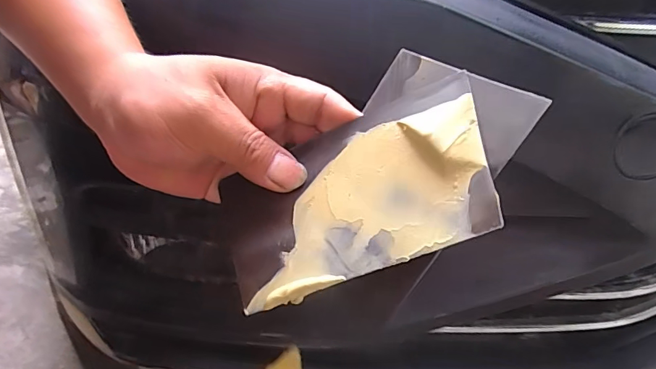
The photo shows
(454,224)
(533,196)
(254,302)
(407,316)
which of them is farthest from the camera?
(407,316)

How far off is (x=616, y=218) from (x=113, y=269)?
458mm

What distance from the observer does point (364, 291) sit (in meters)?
0.38

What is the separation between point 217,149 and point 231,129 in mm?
11

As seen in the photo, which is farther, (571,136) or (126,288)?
(126,288)

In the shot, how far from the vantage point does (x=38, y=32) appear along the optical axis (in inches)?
9.75

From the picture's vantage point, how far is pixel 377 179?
0.699 feet

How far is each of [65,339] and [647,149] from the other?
0.93 meters

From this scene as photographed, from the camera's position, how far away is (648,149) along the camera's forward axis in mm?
344

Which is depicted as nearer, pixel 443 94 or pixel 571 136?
pixel 443 94

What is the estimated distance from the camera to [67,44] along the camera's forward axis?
9.06 inches

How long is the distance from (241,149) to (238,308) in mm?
242

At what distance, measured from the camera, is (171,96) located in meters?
0.20

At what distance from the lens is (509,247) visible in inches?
14.21

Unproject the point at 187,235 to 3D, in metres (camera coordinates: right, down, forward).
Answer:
(-0.123, 0.045, 0.391)

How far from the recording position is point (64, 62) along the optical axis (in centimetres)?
23.2

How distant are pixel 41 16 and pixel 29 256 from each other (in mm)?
1097

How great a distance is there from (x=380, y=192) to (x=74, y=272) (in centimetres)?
39.1

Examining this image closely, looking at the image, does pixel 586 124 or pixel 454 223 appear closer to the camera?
pixel 454 223

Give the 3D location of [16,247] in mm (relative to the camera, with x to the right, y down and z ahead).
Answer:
(-834, 168, 1194)

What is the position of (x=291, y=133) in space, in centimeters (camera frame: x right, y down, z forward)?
(-2.0, -2.8, 24.5)

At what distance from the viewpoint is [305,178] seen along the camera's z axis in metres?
0.23

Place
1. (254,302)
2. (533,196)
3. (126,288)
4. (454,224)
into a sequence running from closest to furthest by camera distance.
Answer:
(454,224) → (254,302) → (533,196) → (126,288)
